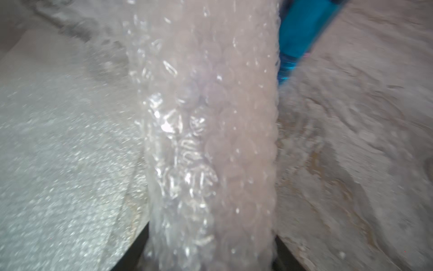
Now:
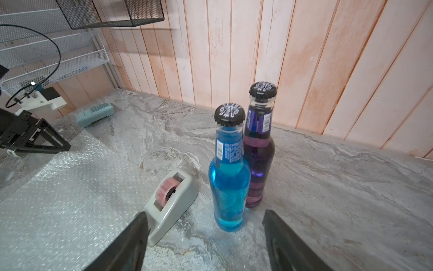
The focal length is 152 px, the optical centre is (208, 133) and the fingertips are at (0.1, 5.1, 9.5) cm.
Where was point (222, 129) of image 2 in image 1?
out of view
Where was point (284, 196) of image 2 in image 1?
[331, 50]
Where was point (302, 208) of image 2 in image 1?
[350, 61]
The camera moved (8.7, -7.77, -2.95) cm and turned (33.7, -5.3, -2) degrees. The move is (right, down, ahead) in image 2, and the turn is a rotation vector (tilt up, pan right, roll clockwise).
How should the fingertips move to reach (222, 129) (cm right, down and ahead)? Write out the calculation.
In image 1: out of view, so can't triangulate
Depth ≈ 13.7 cm
Right of the camera = (x - centre x) × depth / focal length = (222 - 208) × 13.7 / 152 = 1.3 cm
Down from the camera = (y - centre y) × depth / focal length = (129 - 133) × 13.7 / 152 = -0.4 cm
Offset = (right, down, depth) - fingertips = (1.3, -0.4, 13.7) - (0.1, 5.1, 9.5) = (1.2, -5.5, 4.2) cm
Between the fingers? no
